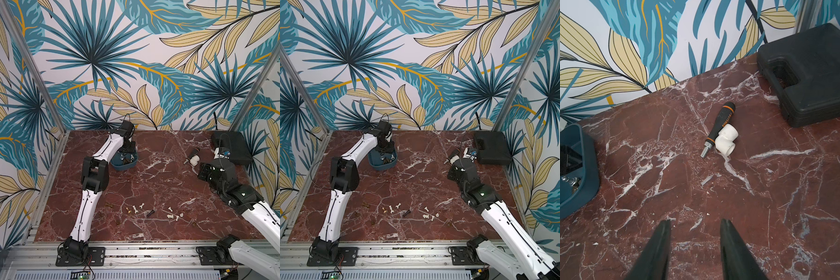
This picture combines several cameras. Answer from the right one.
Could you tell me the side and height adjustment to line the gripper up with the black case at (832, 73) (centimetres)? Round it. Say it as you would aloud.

Twenty-nine centimetres to the right, five centimetres up.

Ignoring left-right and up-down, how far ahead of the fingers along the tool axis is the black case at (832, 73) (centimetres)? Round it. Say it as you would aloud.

Twenty-nine centimetres.

